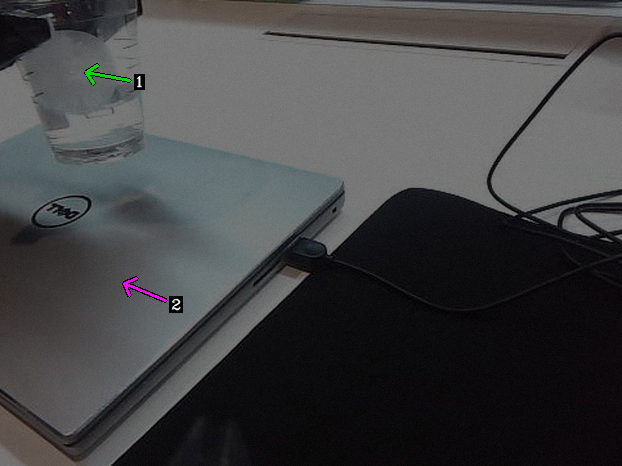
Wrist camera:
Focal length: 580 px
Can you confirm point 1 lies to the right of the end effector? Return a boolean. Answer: False
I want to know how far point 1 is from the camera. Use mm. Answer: It's about 346 millimetres away.
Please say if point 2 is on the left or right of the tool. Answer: I'm going with left.
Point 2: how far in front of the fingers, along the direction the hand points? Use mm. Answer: Looks like 194 millimetres.
